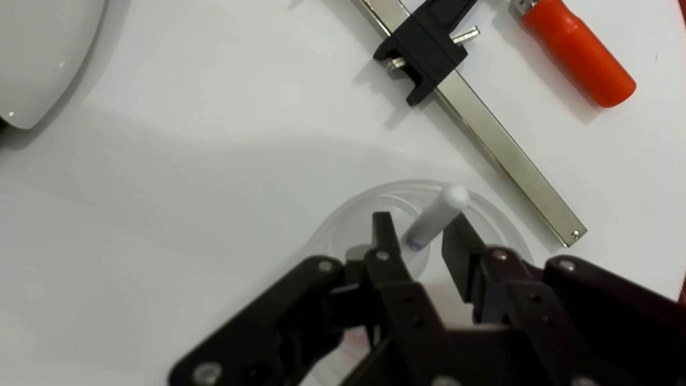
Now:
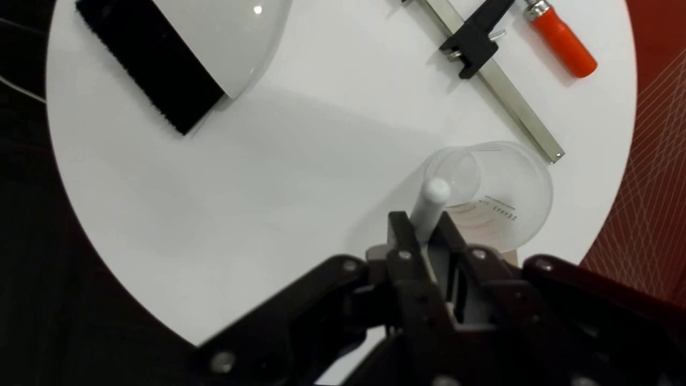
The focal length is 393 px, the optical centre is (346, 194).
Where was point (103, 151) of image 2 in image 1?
out of view
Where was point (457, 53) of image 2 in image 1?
[399, 62]
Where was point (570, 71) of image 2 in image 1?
[590, 97]
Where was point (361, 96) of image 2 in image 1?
[246, 129]
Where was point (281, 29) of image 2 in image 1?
[112, 21]
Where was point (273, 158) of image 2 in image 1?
[100, 226]
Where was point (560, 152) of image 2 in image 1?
[579, 229]
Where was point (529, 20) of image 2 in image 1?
[519, 13]
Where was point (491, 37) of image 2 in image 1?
[454, 38]
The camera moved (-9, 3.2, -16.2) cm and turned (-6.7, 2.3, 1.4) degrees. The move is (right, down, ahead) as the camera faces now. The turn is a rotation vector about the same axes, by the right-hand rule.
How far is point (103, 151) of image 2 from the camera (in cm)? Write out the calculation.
Same point in image 1: out of view, so can't triangulate
Depth ≈ 38.6 cm
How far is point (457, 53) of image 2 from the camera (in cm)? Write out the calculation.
Same point in image 1: (399, 62)
Lens distortion: small
Corrected for the turn = (399, 62) rotated by (6.7, -2.3, -1.4) degrees = (381, 8)
Disparity in x = 381 - 457 = -76 px
Pixels from centre = 381 - 346 = 35 px
Depth = (focal length × move right - pixels from centre × move ahead) / disparity = (393 × (-9) - 35 × (-16.2)) / (-76) = (-3537 - (-567)) / (-76) = -2970 / (-76) = 39.1 cm
